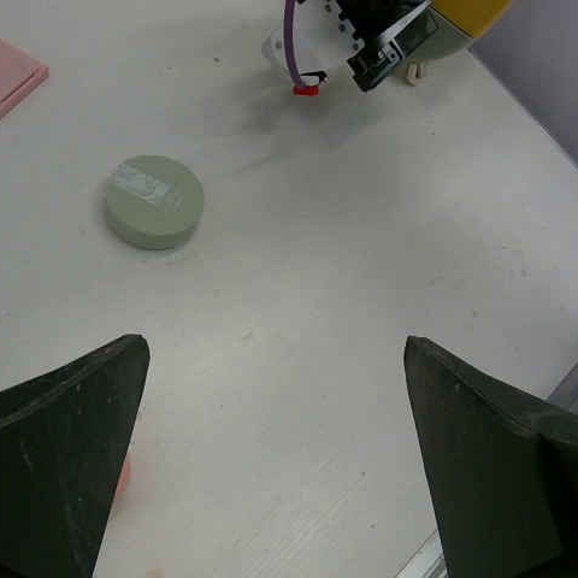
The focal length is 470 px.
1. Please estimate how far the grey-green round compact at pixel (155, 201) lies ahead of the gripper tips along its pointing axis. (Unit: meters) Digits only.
0.210
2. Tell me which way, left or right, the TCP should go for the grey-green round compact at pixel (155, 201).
left
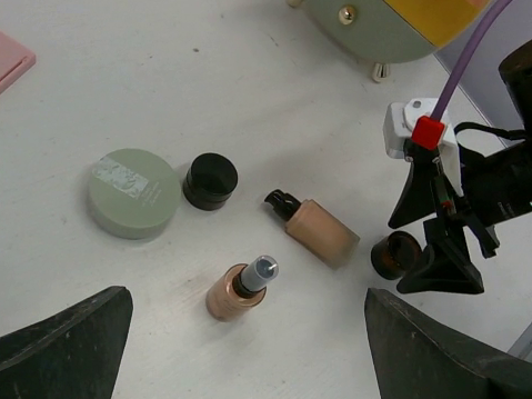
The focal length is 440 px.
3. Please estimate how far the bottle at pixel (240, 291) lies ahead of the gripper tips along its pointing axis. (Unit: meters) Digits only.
0.106
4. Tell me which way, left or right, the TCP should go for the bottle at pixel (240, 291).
left
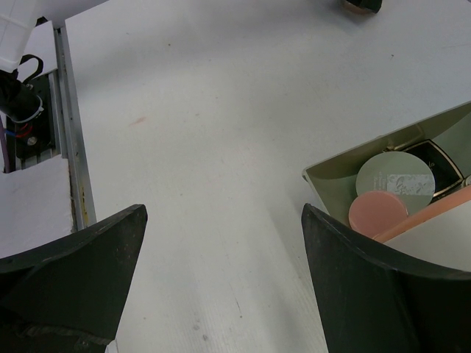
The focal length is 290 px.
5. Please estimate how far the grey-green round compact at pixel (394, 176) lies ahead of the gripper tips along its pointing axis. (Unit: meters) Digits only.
0.119
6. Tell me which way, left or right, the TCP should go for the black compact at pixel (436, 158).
right
